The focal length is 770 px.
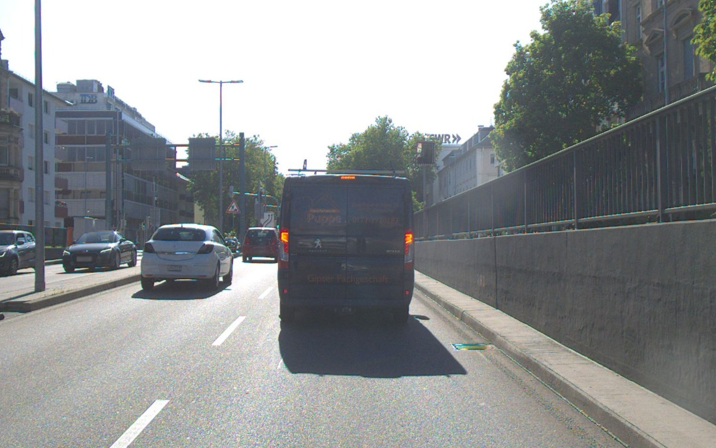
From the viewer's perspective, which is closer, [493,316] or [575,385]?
[575,385]

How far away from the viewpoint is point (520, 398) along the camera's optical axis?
6875 mm

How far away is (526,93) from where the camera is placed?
39.2m

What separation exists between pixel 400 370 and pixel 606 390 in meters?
2.37

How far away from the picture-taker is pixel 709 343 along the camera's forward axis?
18.1 ft

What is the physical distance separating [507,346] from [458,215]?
9042 millimetres

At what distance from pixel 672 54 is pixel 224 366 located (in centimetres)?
3213

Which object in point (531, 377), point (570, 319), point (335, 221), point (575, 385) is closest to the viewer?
point (575, 385)

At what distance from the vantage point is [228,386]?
23.7ft

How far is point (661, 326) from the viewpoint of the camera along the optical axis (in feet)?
20.8

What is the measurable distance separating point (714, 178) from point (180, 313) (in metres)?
9.09

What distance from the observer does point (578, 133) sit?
3681 centimetres

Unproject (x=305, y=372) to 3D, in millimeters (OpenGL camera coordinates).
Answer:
(-539, -1457, -7920)

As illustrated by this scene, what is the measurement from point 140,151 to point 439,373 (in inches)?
1760

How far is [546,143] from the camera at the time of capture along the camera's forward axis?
4136 cm

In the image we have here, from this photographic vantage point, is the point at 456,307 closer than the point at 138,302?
Yes

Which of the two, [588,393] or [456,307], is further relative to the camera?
[456,307]

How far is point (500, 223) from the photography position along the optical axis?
13825mm

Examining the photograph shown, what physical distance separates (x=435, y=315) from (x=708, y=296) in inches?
295

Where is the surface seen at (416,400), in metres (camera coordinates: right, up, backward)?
(0.52, -1.47, -6.72)

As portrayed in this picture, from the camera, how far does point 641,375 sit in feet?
22.2

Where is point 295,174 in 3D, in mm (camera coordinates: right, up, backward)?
(-995, 753, -12219)

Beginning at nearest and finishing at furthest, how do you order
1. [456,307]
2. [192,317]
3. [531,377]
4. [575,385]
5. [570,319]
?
[575,385]
[531,377]
[570,319]
[192,317]
[456,307]
